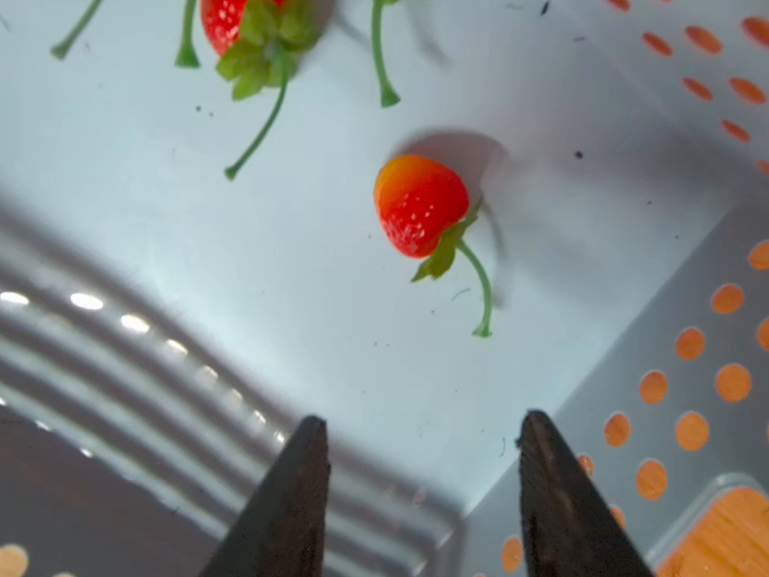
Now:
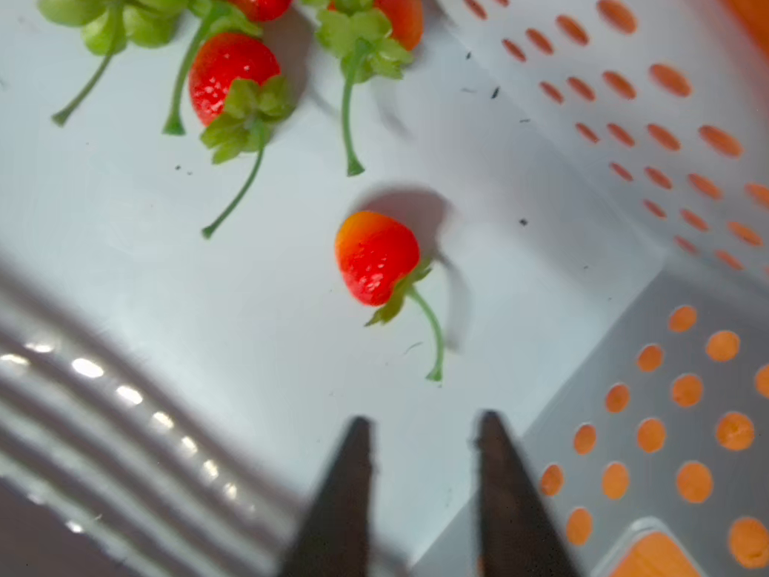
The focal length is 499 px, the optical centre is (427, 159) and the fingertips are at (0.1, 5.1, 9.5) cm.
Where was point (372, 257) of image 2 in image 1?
[417, 205]
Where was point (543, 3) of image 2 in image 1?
out of view
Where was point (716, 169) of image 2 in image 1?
out of view
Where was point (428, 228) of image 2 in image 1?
[475, 172]
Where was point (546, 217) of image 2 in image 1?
[604, 148]
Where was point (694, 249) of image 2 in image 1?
out of view
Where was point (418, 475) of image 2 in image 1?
[470, 425]
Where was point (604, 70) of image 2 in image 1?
out of view
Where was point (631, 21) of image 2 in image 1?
out of view
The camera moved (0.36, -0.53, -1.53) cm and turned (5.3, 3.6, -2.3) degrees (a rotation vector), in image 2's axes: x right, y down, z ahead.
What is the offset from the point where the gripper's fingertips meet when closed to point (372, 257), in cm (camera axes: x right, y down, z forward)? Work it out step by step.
In image 1: (417, 205)
Lens distortion: small, but non-square pixels can throw off triangulation
Depth by eye: about 14.3 cm
Right of the camera: about -1.6 cm
Down from the camera: about 2.6 cm
From the fingertips = (right, down, depth) - fingertips = (-1.6, 2.6, 14.3) - (0.1, 5.1, 9.5) = (-1.7, -2.5, 4.8) cm
Between the fingers? no
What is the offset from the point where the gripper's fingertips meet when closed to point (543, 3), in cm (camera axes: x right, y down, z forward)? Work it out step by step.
In image 1: out of view, so can't triangulate
Depth by eye: about 10.2 cm
Right of the camera: about 2.4 cm
Down from the camera: about -3.0 cm
From the fingertips = (right, down, depth) - fingertips = (2.4, -3.0, 10.2) - (0.1, 5.1, 9.5) = (2.3, -8.1, 0.7) cm
Between the fingers? no
